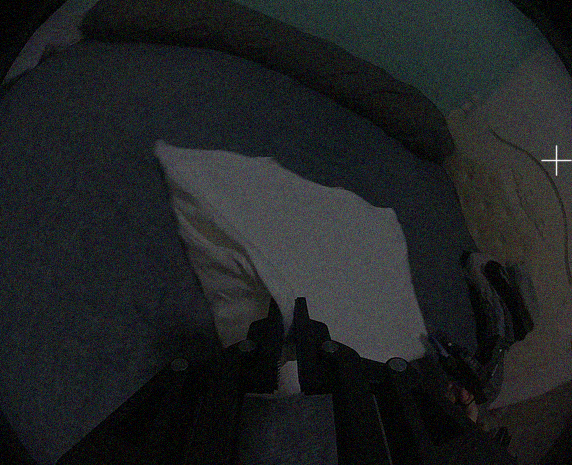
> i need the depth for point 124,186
20.6 cm
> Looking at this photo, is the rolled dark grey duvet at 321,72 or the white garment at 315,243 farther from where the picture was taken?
The rolled dark grey duvet
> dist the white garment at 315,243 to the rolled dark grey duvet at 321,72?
67.3 cm
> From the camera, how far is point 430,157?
86.1 cm
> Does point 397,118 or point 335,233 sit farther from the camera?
Point 397,118
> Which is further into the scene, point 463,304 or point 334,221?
Point 463,304
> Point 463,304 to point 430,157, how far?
73.0 cm
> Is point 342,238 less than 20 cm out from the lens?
Nope
